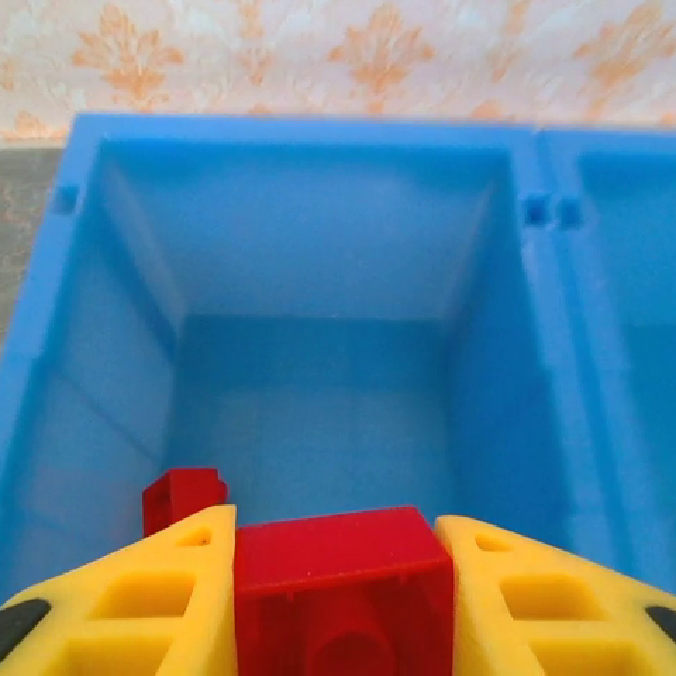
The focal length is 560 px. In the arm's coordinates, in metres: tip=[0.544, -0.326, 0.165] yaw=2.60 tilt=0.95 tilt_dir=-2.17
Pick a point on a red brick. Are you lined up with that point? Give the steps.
Red brick: at (338, 552)
Going straight down, the gripper lands at: (345, 544)
Gap right in the image ≈ -0.002 m
Gap up in the image ≈ -0.004 m
Image right, in the arm's axes = (cos(yaw), sin(yaw)) = (cos(2.60), sin(2.60)) = (-0.857, 0.516)
Image up, in the arm's axes = (-sin(yaw), cos(yaw)) = (-0.516, -0.857)
Move = gap right * image right + gap up * image up = -0.002 * (-0.857, 0.516) + (-0.004) * (-0.516, -0.857) = (0.004, 0.002) m
Goal = tip + move = (0.544, -0.326) + (0.004, 0.002) = (0.548, -0.324) m
Distance to move = sqrt(0.004^2 + 0.002^2) = 0.004 m
Lined up (within 0.02 m)? 0.004 < 0.02, so yes
